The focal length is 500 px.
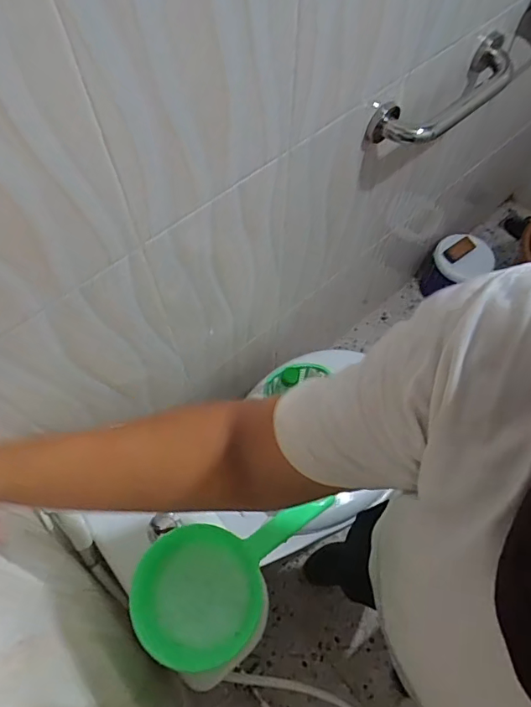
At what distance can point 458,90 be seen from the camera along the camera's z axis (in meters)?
0.905

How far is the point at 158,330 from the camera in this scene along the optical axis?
0.816 meters

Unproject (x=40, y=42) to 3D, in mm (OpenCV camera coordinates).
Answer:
(-172, -238, 375)

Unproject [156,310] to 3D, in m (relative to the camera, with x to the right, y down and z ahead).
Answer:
(-0.170, -0.068, 0.776)

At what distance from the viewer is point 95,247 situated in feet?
1.843

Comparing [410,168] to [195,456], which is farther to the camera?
[410,168]

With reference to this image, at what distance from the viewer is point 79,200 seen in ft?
1.639

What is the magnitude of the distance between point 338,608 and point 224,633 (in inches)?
33.14

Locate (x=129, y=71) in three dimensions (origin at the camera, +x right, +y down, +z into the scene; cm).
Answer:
(-12.5, -26.0, 45.2)

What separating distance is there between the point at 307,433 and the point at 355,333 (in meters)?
1.350

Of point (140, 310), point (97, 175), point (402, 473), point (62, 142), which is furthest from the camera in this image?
point (140, 310)

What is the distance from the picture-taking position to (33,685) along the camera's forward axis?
35.1 cm

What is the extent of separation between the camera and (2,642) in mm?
353

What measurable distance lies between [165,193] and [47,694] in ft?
1.600

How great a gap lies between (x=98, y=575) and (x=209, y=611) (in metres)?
0.194

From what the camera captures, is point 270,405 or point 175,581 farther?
point 175,581

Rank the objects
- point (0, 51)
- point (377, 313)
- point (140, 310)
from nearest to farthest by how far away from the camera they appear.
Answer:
point (0, 51)
point (140, 310)
point (377, 313)

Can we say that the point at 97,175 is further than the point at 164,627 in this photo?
No

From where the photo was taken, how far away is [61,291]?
579mm

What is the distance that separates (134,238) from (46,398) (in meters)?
0.287

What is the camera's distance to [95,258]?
22.63 inches

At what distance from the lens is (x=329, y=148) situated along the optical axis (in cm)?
97.3

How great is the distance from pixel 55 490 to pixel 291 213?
820 millimetres
